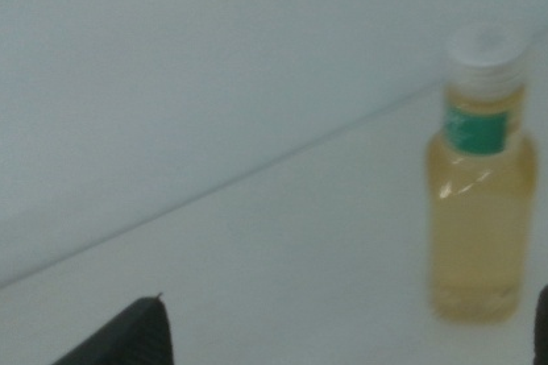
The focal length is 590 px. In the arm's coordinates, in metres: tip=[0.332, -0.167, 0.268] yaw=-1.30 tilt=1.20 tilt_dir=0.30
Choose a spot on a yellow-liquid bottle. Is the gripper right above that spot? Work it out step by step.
Yellow-liquid bottle: pixel (480, 189)
Going straight down, the gripper lands: below the image
Gap right in the image ≈ 0.064 m
Gap up in the image ≈ 0.167 m
Image right, in the arm's axes = (cos(yaw), sin(yaw)) = (cos(-1.30), sin(-1.30)) = (0.267, -0.964)
Image up, in the arm's axes = (-sin(yaw), cos(yaw)) = (0.964, 0.267)
Move = gap right * image right + gap up * image up = 0.064 * (0.267, -0.964) + 0.167 * (0.964, 0.267) = (0.178, -0.017) m
Goal = tip + move = (0.332, -0.167) + (0.178, -0.017) = (0.510, -0.184) m
Distance to move = sqrt(0.178^2 + (-0.017)^2) = 0.179 m
Lined up (within 0.02 m)? 0.179 >= 0.02, so no
